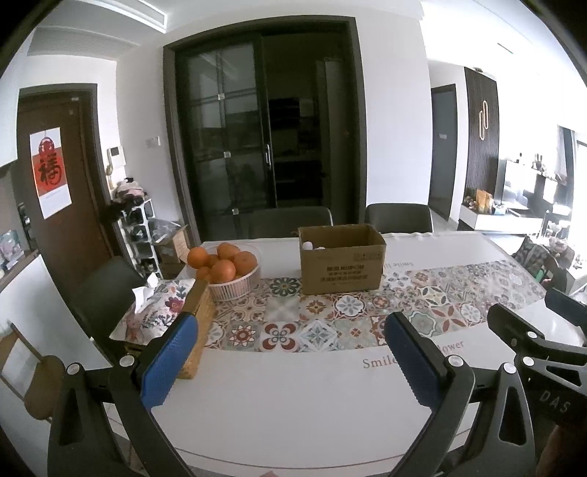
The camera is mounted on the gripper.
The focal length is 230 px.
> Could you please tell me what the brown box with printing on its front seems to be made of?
Cardboard
> Along the viewing direction, how far away is the cardboard box near [341, 259]? No need to be exact. Say it as you would aloud.
fifty-eight centimetres
> I'm about to grab the cardboard box near [341, 259]. How wide is it? No need to be exact. Say it as you would aloud.
twenty-three centimetres
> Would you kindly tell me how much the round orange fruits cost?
I'm afraid the photo can't show what the fruits cost.
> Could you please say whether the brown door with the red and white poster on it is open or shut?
The door with the poster appears to be shut.
